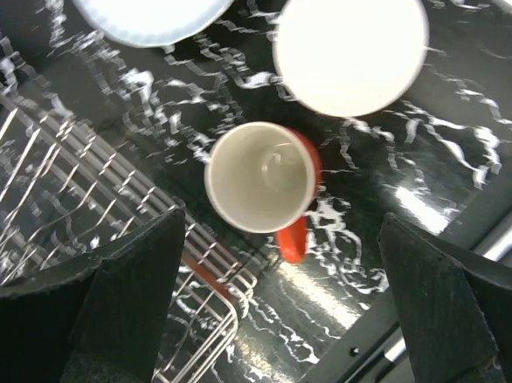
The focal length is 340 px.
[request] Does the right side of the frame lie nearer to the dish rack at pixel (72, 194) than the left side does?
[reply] no
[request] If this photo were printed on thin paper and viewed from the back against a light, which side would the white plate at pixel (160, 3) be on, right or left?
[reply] right
